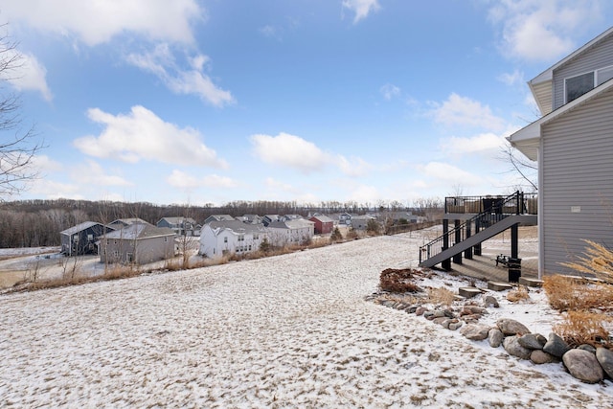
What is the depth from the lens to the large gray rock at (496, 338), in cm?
423.8
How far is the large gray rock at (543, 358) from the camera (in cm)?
361.3
